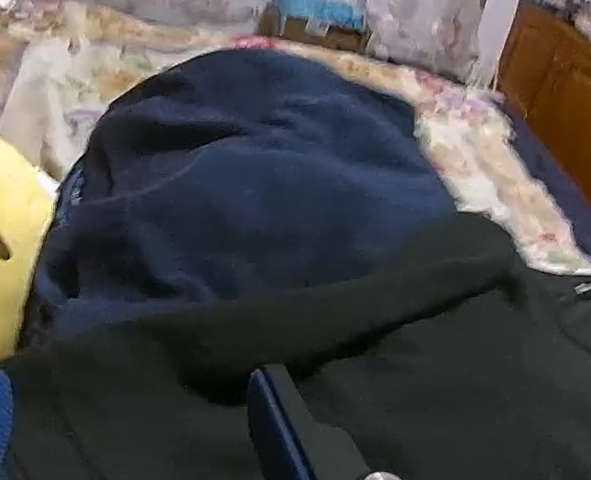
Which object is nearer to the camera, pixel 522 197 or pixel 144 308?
pixel 144 308

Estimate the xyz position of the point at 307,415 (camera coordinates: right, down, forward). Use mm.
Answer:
(3, 30, 97)

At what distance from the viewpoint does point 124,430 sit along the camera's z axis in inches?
5.20

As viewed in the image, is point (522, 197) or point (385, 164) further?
point (522, 197)

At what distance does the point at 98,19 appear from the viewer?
45.62 inches

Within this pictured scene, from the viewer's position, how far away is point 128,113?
253 mm

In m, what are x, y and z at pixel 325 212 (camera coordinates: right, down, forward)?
(0.010, -0.009, 0.193)

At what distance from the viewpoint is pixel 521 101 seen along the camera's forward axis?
7.122 feet

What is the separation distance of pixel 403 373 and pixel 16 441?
0.350 ft

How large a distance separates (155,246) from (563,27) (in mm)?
2193

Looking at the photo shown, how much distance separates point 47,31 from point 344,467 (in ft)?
3.792

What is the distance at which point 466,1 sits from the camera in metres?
2.040

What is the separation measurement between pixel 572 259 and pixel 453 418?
3.214 ft

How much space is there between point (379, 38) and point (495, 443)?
2.120 metres

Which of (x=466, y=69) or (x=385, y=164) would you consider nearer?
(x=385, y=164)

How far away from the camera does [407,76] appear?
56.68 inches

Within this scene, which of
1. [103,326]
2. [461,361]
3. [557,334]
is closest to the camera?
[103,326]

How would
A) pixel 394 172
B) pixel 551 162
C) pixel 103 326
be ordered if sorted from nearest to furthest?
pixel 103 326 → pixel 394 172 → pixel 551 162

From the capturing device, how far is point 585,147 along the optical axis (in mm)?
1815

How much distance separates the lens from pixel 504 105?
1.555 meters

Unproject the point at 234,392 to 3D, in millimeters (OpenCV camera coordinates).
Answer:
(-16, 42, 151)

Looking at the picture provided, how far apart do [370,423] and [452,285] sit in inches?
2.29

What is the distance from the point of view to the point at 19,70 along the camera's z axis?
85.8 cm
